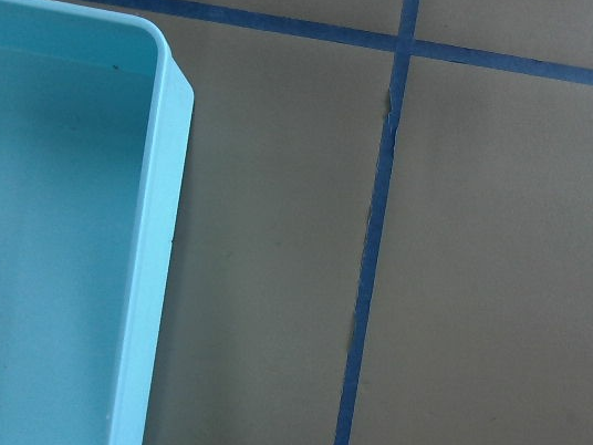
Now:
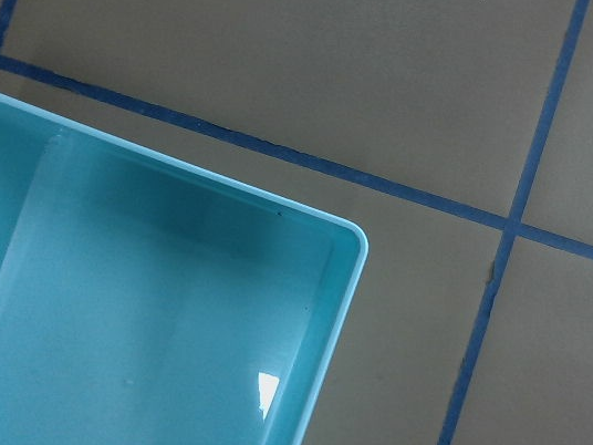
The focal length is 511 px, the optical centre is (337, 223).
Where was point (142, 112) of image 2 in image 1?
out of view
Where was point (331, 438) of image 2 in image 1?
[235, 319]
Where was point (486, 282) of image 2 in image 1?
[383, 116]
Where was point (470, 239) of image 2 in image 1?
[357, 68]
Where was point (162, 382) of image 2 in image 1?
[27, 285]
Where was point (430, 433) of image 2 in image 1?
[347, 296]
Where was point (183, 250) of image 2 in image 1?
[19, 130]
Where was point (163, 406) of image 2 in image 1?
[35, 312]
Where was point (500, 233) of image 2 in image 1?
[392, 54]
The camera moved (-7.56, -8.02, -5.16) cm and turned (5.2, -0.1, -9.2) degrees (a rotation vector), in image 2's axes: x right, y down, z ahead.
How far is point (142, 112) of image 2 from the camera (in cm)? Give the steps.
In image 1: out of view, so can't triangulate
Depth by eye ≈ 37.9 cm
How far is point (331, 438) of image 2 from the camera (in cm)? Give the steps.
In image 1: (235, 319)
Lens distortion: small
Without the rotation = (235, 319) rotated by (-5.2, 0.1, 9.2) degrees = (216, 350)
Parallax in x = 216 − 331 = -115 px
Pixels from centre = 216 − 337 = -121 px
Depth = (focal length × move right − pixels from centre × move ahead) ÷ parallax = (511 × (-7.56) − (-121) × (-5.16)) ÷ (-115) = (-3863.16 − 624.36) ÷ (-115) = -4487.52 ÷ (-115) = 39.0 cm
